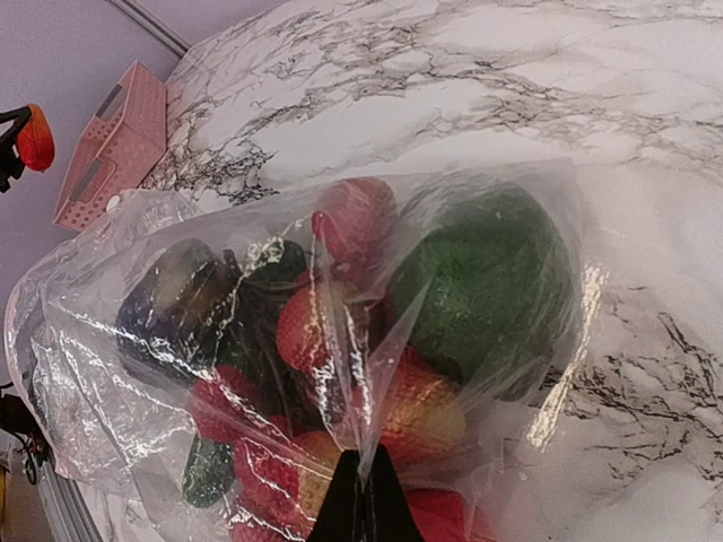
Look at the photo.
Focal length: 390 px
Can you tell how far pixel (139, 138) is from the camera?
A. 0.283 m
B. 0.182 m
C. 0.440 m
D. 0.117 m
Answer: C. 0.440 m
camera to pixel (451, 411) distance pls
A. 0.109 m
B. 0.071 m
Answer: A. 0.109 m
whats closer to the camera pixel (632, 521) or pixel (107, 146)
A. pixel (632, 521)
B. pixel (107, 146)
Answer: A. pixel (632, 521)
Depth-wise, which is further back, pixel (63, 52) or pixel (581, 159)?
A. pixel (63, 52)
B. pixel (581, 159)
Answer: A. pixel (63, 52)
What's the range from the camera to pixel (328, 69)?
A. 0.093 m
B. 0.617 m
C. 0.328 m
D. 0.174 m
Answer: C. 0.328 m
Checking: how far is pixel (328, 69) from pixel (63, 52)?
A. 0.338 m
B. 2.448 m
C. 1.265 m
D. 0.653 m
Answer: D. 0.653 m
